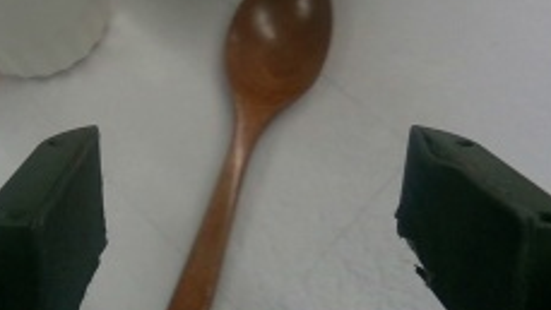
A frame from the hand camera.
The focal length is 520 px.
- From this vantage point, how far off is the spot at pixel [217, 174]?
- 20.3 centimetres
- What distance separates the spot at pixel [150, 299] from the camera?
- 18.6 centimetres
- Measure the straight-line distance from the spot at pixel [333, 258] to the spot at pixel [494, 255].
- 11.9 centimetres
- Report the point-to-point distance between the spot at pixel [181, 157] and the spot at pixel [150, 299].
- 5.5 centimetres
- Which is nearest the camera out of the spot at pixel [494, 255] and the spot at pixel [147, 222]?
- The spot at pixel [494, 255]
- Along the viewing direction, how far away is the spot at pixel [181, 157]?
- 20.5 centimetres
